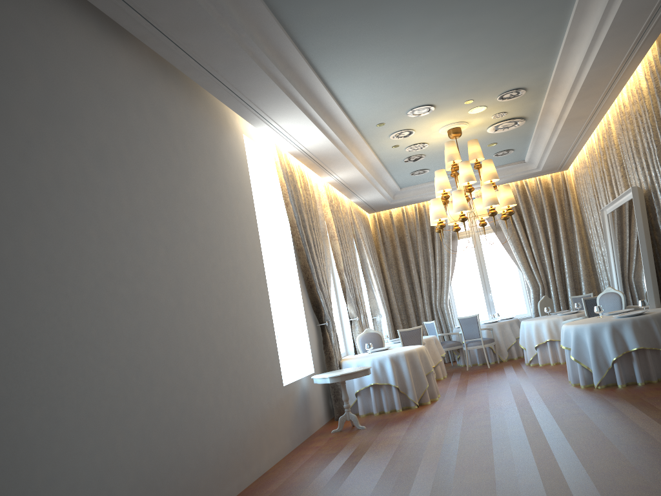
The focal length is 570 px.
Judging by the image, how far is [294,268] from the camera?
863 cm

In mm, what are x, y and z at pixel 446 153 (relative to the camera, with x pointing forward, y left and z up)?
(9418, -1906, 1556)

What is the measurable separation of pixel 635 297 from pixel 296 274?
18.0ft

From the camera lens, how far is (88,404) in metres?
3.68

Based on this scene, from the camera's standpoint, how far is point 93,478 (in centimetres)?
359

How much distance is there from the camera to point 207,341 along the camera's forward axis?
213 inches

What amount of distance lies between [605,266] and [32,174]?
462 inches

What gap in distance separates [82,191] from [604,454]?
4.52 meters

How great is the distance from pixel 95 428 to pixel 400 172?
30.8 ft

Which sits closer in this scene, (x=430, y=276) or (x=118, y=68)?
(x=118, y=68)

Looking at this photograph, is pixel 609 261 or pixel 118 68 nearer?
pixel 118 68

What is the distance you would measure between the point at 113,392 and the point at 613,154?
29.8 ft

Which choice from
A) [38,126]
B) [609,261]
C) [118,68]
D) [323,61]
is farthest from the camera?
[609,261]

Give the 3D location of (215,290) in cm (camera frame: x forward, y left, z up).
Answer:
(580, 117, -43)

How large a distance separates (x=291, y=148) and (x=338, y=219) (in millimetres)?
3179

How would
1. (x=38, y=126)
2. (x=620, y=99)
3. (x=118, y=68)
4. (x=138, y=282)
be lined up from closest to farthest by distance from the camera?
1. (x=38, y=126)
2. (x=138, y=282)
3. (x=118, y=68)
4. (x=620, y=99)

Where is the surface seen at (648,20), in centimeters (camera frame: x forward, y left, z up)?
(628, -349, 249)

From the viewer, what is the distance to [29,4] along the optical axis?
3.92 meters

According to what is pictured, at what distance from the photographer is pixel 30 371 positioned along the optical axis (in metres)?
3.28

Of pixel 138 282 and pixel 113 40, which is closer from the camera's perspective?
pixel 138 282

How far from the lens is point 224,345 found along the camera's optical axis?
5.75m

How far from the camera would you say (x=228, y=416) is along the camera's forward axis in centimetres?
552

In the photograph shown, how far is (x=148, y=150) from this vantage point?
507cm
